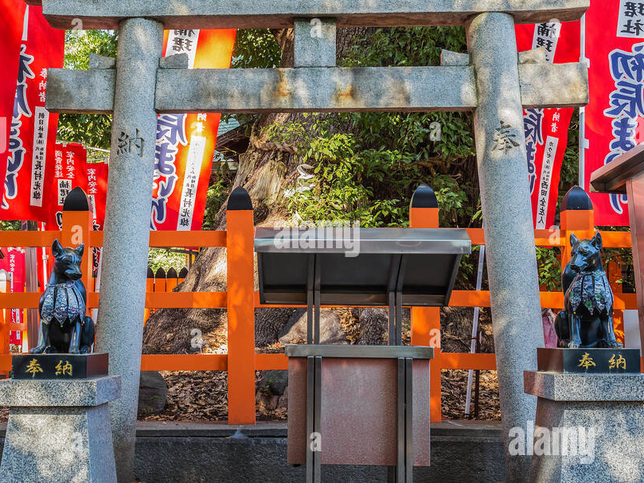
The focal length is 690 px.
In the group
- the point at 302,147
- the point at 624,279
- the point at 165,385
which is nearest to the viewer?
the point at 165,385

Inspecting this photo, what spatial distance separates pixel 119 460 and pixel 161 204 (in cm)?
398

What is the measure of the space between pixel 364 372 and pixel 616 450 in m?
1.61

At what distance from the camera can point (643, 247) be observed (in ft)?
18.6

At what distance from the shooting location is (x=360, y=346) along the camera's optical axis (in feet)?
15.0

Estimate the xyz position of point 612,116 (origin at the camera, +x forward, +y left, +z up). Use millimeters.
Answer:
(6470, -2683, 1150)

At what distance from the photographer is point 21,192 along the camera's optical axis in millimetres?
7660

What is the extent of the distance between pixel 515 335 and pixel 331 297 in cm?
151

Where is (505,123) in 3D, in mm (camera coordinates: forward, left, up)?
(5528, -1453, 927)

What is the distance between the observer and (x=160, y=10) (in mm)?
5620

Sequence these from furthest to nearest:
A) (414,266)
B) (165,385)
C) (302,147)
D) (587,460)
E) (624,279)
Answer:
(624,279), (302,147), (165,385), (414,266), (587,460)

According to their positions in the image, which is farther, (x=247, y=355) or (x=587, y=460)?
(x=247, y=355)

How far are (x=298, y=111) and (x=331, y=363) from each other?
82.2 inches

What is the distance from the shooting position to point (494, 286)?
544 cm

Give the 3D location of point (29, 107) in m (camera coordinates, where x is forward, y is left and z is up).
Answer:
(7.40, 3.11, 1.43)

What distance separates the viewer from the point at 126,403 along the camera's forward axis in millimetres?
5265

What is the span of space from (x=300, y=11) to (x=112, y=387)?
3234mm

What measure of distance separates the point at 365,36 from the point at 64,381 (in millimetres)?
6657

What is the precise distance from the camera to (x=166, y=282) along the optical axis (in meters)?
13.6

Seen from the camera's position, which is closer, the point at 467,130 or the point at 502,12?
the point at 502,12

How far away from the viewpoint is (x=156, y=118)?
18.5ft

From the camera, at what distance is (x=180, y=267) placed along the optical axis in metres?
30.8

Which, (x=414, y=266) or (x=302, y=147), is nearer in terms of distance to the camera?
(x=414, y=266)
